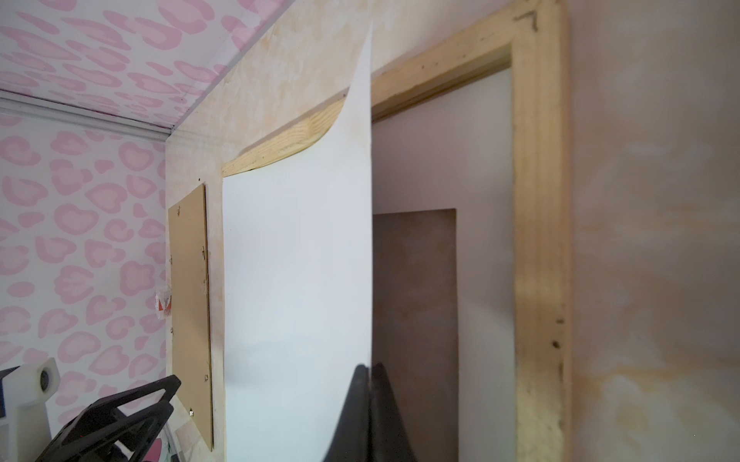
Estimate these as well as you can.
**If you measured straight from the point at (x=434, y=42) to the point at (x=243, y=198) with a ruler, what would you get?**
approx. 0.236 metres

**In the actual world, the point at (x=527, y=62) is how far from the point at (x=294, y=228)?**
approx. 0.177 metres

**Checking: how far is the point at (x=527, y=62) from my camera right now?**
approx. 0.091 metres

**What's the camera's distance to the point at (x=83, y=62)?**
approx. 0.418 metres

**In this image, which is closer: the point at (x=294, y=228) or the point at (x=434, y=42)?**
the point at (x=434, y=42)

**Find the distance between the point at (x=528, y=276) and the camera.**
approx. 0.091 metres

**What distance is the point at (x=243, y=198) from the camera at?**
approx. 0.287 metres

